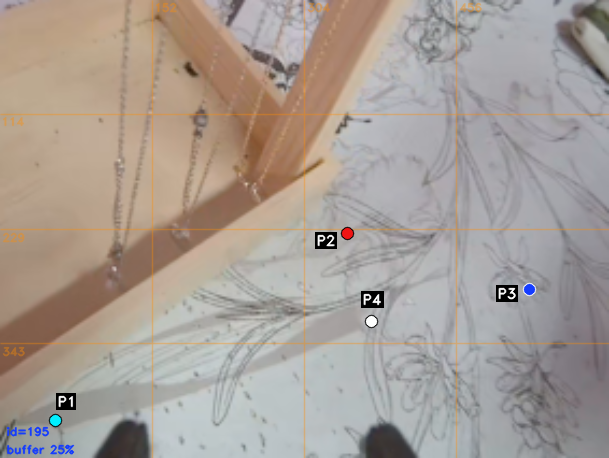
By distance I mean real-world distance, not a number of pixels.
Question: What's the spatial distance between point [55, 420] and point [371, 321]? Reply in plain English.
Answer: About 14.5 centimeters.

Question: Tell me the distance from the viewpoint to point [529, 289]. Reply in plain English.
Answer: Its depth is about 32.2 centimeters.

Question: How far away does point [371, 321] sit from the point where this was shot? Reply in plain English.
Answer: The depth is 28.4 centimeters.

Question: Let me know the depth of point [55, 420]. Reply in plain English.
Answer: Approximately 22.3 centimeters.

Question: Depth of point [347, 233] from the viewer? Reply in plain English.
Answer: About 30.1 centimeters from the camera.

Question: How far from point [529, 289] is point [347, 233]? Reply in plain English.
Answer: It comes to 10.5 centimeters.

